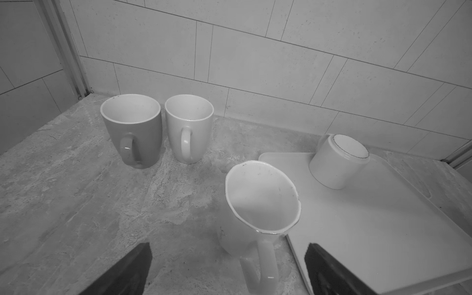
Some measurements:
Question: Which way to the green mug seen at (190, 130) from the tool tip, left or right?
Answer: left

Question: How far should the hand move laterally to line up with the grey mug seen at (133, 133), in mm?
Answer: 134 to the left

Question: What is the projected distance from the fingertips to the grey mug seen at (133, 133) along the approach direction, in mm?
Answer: 156

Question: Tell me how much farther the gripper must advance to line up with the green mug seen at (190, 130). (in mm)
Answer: 179

